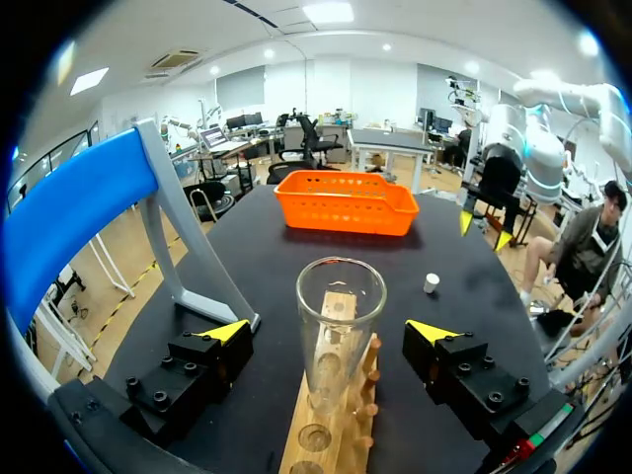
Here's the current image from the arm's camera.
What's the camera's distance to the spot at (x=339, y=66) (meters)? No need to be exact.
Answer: Its depth is about 3.46 meters.
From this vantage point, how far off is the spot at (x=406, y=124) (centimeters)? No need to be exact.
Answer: 421 centimeters or so.
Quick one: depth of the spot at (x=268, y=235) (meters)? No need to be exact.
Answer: 0.44 meters, roughly.
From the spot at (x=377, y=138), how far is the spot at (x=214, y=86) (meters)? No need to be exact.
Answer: Close to 5.63 meters.
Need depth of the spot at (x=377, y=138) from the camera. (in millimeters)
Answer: About 1753 millimeters from the camera.
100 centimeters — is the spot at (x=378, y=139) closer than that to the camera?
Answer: no
